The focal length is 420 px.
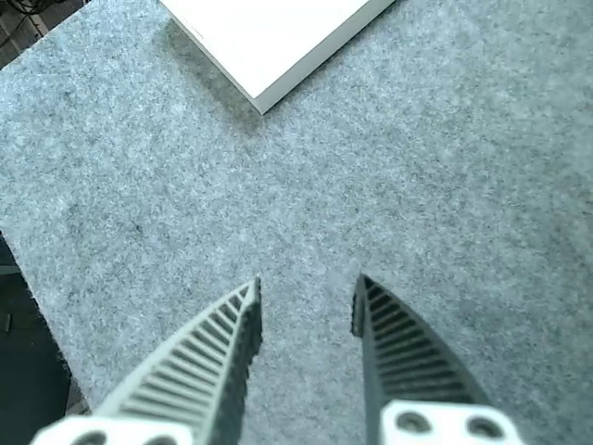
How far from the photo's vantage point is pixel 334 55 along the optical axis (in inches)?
10.07

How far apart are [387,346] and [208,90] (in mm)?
215

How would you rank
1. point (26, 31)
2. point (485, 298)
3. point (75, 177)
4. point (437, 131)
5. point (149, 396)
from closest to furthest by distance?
point (149, 396) → point (485, 298) → point (437, 131) → point (75, 177) → point (26, 31)

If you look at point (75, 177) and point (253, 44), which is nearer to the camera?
point (253, 44)

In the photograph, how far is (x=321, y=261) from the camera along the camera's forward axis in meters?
0.234

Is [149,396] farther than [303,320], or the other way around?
[303,320]

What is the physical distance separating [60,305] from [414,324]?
22.6 centimetres

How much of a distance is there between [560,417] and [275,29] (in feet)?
0.829

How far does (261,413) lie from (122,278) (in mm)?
112

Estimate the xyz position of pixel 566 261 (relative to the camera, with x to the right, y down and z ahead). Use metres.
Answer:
(0.138, 0.020, 0.214)

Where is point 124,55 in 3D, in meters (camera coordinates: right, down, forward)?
(-0.113, -0.112, 0.280)

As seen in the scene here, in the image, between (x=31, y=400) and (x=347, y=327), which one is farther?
(x=31, y=400)

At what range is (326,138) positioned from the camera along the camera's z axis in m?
0.247

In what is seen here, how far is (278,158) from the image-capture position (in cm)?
24.9

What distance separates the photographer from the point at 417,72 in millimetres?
245

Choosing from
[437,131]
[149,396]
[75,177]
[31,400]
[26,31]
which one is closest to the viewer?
[149,396]

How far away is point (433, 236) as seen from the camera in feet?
0.743

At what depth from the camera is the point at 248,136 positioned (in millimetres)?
255

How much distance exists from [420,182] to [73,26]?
0.843 ft

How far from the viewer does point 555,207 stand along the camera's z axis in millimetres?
219

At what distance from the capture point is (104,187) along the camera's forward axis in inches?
10.38

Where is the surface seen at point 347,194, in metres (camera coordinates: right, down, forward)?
(0.030, -0.017, 0.238)

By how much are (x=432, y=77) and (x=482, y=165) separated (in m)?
0.059
